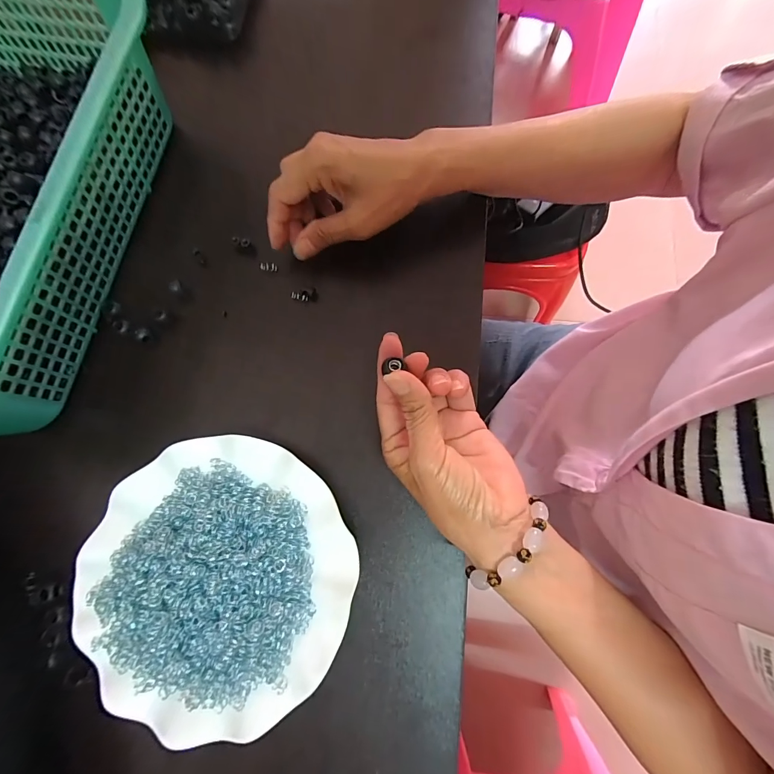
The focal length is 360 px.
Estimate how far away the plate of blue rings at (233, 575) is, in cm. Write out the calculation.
Opposite edges: (217, 435), (217, 743)
Physical span ≈ 21.1 cm
Apparent span = 743 - 435 = 308 px
Distance = focal length · physical span / apparent span = 360 · 21.1 / 308 = 24.7 cm
